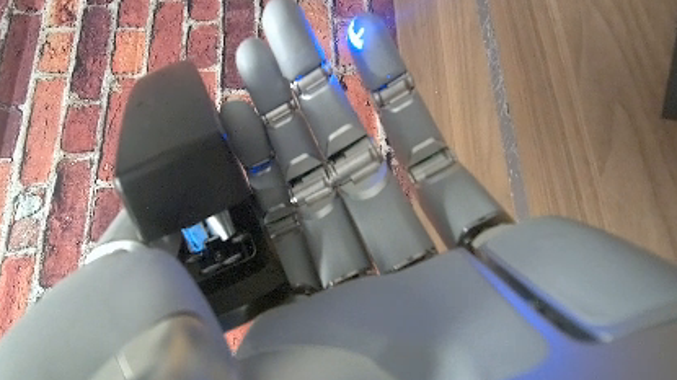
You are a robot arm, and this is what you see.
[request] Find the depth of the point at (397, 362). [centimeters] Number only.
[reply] 6.4
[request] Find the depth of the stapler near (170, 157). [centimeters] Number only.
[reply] 7.6
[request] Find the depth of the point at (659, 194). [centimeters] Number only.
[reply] 20.5
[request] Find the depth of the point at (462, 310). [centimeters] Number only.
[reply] 7.2
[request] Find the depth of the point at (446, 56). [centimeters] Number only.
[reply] 45.8
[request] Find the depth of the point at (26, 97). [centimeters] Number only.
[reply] 56.8
